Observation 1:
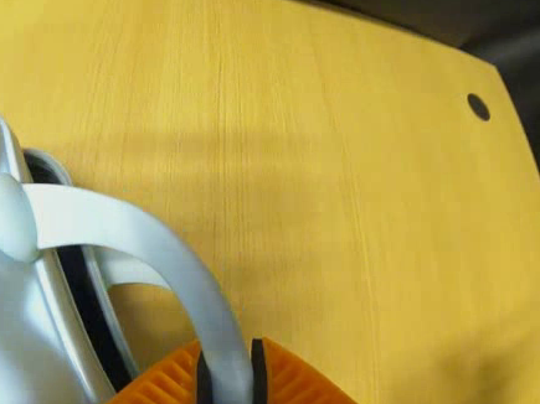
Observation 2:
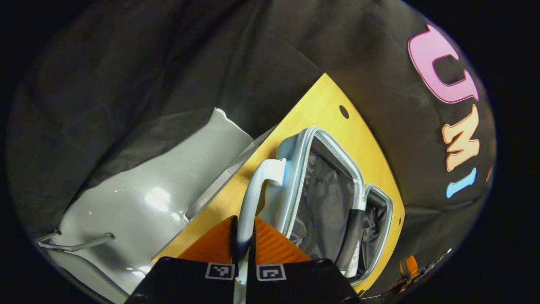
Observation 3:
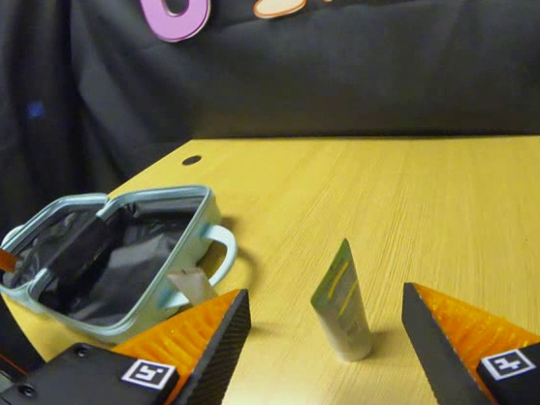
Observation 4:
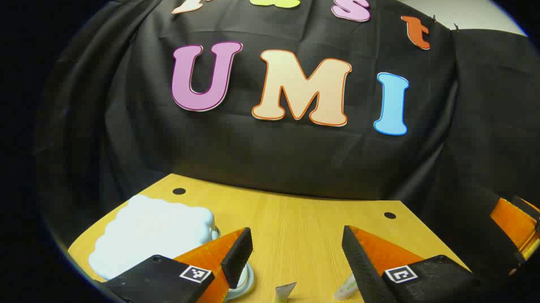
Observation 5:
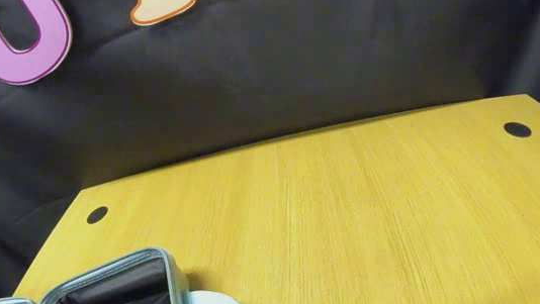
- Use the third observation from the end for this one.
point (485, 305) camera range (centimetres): 25.1
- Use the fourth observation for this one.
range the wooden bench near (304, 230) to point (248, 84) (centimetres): 57.9
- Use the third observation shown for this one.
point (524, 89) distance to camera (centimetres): 42.7
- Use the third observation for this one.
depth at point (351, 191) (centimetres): 50.5
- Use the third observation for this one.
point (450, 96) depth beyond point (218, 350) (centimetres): 41.2
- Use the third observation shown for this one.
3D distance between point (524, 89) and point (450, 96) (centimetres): 16.9
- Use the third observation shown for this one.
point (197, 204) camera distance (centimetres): 48.6
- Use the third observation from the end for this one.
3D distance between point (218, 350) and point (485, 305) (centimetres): 28.5
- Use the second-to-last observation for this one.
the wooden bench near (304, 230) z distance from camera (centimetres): 48.3
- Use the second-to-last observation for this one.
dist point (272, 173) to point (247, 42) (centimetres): 58.3
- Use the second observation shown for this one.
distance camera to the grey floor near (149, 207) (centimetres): 58.6
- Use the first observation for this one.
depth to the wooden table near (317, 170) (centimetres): 39.7
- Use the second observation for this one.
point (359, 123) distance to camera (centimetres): 57.5
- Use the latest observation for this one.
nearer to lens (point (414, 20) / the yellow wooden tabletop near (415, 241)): yellow wooden tabletop near (415, 241)
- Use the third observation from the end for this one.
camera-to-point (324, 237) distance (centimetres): 43.0
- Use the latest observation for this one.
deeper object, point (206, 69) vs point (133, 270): point (206, 69)
